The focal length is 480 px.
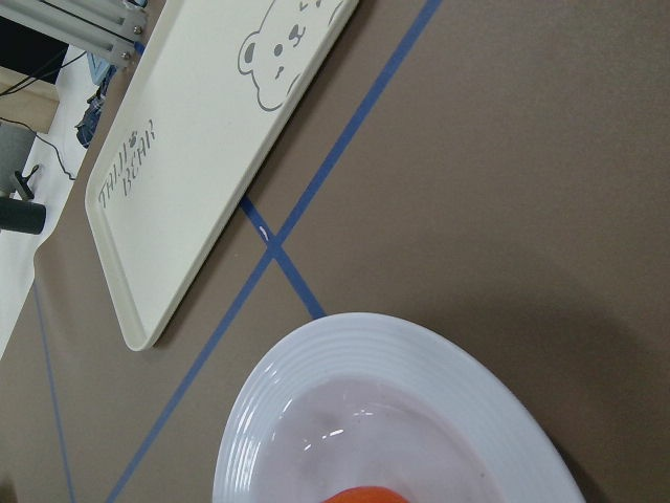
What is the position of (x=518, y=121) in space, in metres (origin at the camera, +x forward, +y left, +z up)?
(0.227, -0.085, 0.060)

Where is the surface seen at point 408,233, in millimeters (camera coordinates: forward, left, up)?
(261, -39, 9)

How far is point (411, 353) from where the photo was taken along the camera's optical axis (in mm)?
210

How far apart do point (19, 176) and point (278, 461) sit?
3.960 ft

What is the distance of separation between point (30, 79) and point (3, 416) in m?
0.802

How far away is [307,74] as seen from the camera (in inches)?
12.80

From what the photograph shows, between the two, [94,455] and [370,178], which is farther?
[94,455]

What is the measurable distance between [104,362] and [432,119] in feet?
1.396

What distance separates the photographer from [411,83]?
0.273m

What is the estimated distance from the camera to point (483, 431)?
0.603ft

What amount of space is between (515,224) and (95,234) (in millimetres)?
473

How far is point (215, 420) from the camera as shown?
14.13 inches

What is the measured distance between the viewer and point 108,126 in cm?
58.7

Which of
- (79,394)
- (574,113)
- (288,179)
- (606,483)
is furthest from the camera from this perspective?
(79,394)

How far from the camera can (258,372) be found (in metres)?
0.274

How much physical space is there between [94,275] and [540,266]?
50.2 centimetres

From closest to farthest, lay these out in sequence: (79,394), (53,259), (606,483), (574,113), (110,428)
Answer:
1. (606,483)
2. (574,113)
3. (110,428)
4. (79,394)
5. (53,259)

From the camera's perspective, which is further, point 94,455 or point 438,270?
point 94,455

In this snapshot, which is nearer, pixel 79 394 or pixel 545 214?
pixel 545 214

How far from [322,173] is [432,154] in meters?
0.083

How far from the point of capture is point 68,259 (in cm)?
62.2

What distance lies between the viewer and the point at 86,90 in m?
1.003

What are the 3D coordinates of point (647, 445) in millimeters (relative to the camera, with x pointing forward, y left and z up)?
(176, -113, -71)
